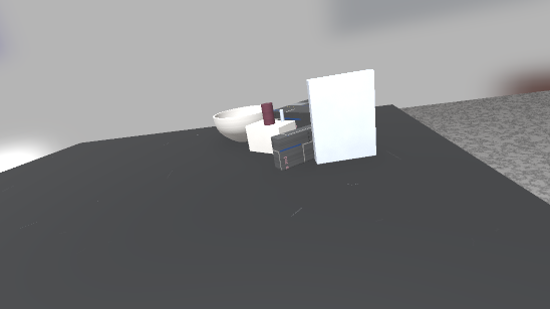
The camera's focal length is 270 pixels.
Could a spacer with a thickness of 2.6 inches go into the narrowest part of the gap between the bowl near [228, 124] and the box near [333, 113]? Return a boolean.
true
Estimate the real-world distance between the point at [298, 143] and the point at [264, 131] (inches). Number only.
3.1
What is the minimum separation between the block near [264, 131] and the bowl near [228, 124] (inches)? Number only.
0.4
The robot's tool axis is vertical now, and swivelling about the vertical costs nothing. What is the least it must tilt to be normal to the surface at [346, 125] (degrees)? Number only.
90
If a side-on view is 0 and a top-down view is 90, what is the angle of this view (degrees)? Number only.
19
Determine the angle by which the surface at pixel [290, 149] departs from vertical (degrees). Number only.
0
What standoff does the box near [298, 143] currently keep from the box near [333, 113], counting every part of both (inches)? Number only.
0.2
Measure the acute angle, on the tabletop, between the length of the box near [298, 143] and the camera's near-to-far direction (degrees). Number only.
61
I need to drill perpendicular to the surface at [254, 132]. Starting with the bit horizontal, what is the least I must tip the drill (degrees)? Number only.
0
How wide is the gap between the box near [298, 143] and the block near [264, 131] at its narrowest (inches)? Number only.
1.4
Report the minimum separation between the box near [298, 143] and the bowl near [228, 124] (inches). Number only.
4.8
